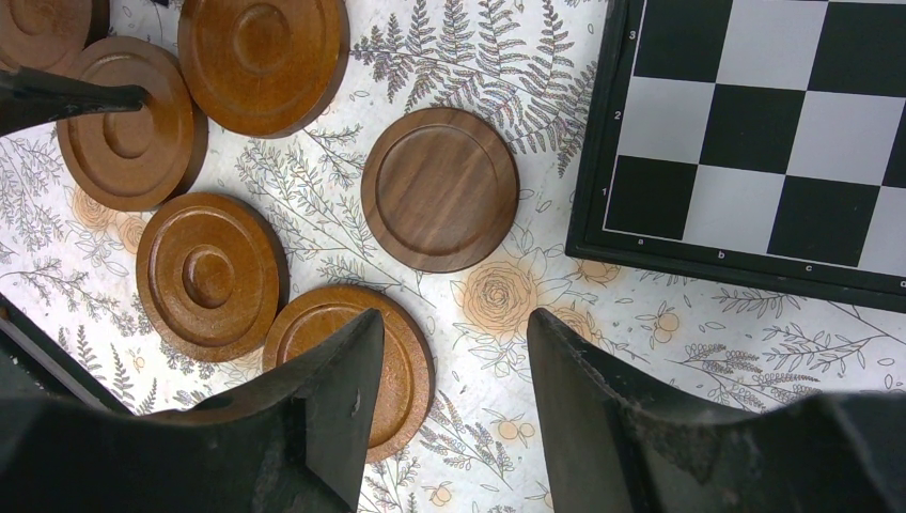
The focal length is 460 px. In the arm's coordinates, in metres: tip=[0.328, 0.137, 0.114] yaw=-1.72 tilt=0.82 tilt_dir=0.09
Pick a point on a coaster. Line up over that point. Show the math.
Coaster: at (441, 175)
Going straight down, the gripper lands at: (506, 278)
Gap right in the picture ≈ -0.035 m
Gap up in the picture ≈ 0.056 m
Picture right, in the arm's axes = (cos(yaw), sin(yaw)) = (cos(-1.72), sin(-1.72)) = (-0.149, -0.989)
Picture up, in the arm's axes = (-sin(yaw), cos(yaw)) = (0.989, -0.149)
Move = gap right × picture right + gap up × picture up = -0.035 × (-0.149, -0.989) + 0.056 × (0.989, -0.149) = (0.061, 0.026) m
Target = tip + move = (0.328, 0.137) + (0.061, 0.026) = (0.389, 0.163) m
Distance to move = √(0.061² + 0.026²) = 0.066 m
Lined up to begin with (within 0.02 m)? 0.066 ≥ 0.02, so no
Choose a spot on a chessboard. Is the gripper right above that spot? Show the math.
Chessboard: at (740, 187)
Going straight down, the gripper lands at: (506, 278)
Gap right in the picture ≈ 0.108 m
Gap up in the picture ≈ 0.046 m
Picture right, in the arm's axes = (cos(yaw), sin(yaw)) = (cos(-1.72), sin(-1.72)) = (-0.149, -0.989)
Picture up, in the arm's axes = (-sin(yaw), cos(yaw)) = (0.989, -0.149)
Move = gap right × picture right + gap up × picture up = 0.108 × (-0.149, -0.989) + 0.046 × (0.989, -0.149) = (0.029, -0.114) m
Target = tip + move = (0.328, 0.137) + (0.029, -0.114) = (0.357, 0.023) m
Distance to move = √(0.029² + (-0.114)²) = 0.118 m
Lined up (within 0.02 m)? 0.118 ≥ 0.02, so no
